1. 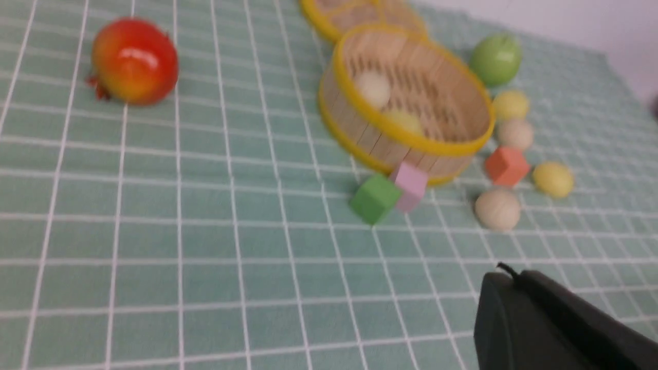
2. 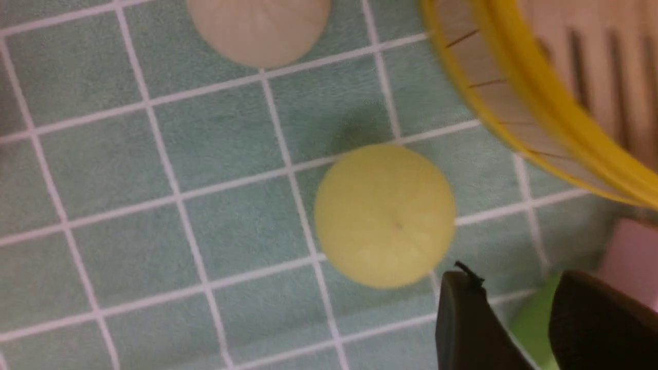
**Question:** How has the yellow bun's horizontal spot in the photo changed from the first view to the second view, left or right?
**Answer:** left

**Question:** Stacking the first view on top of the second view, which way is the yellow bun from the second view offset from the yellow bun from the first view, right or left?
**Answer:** left

